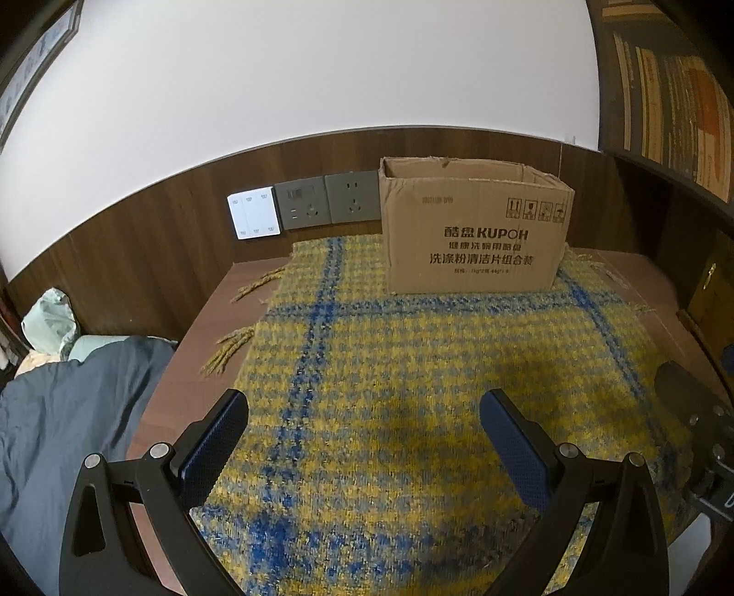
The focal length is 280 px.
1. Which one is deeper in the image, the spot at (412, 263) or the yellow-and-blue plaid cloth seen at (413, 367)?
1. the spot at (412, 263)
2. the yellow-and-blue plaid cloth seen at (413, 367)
1
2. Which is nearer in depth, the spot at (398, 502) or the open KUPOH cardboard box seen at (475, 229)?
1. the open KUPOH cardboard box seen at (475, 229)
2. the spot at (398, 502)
2
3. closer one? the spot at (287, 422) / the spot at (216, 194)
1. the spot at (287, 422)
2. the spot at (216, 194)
1
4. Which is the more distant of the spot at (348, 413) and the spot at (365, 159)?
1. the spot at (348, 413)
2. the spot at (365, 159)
2
